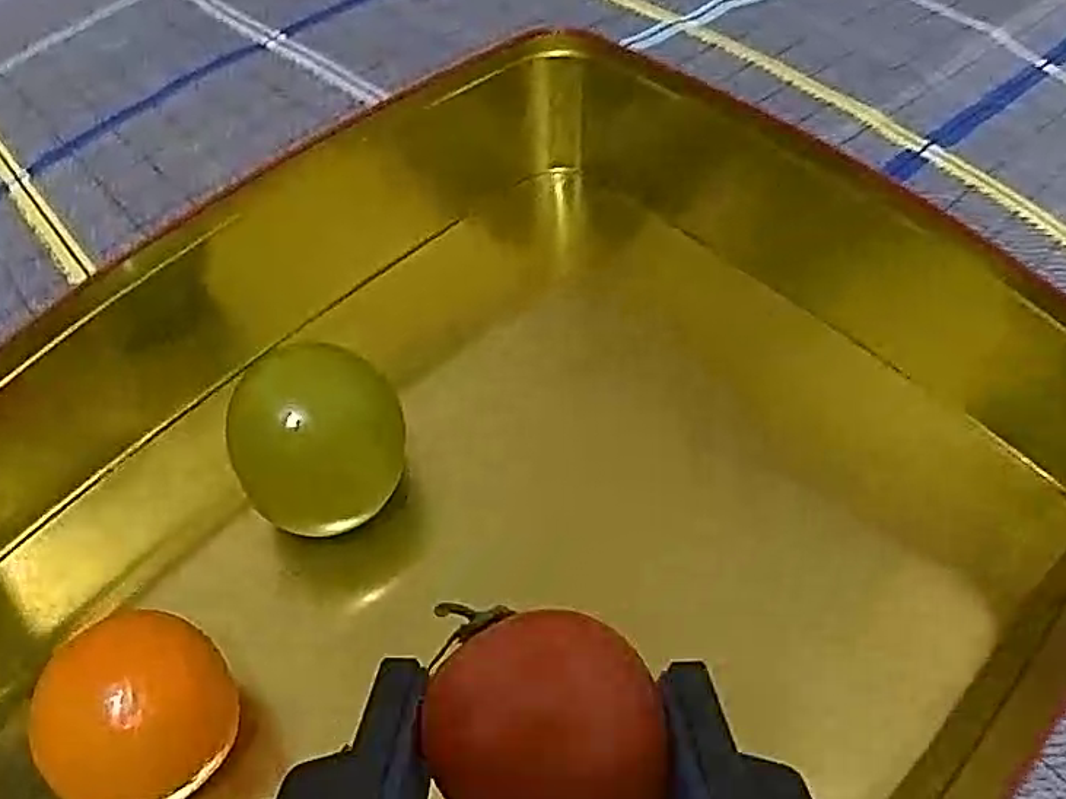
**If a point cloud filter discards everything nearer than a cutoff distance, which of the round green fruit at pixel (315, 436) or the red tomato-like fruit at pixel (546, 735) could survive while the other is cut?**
the round green fruit

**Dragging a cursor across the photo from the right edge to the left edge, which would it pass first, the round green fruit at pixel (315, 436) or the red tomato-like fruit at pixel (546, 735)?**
the red tomato-like fruit

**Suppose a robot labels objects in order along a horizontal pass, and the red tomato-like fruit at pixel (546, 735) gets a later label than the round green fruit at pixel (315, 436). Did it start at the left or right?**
left

